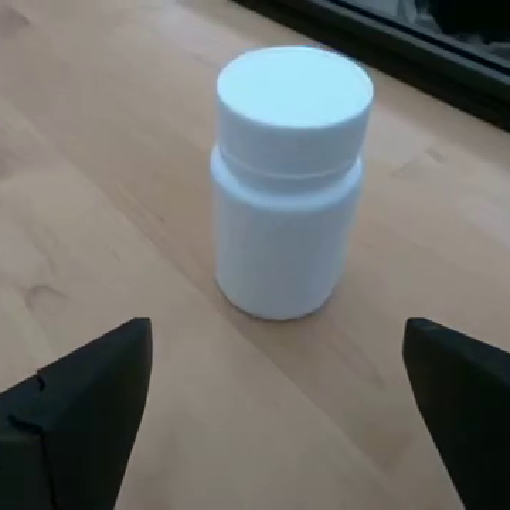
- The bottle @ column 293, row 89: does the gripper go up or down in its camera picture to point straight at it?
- That's a move up.
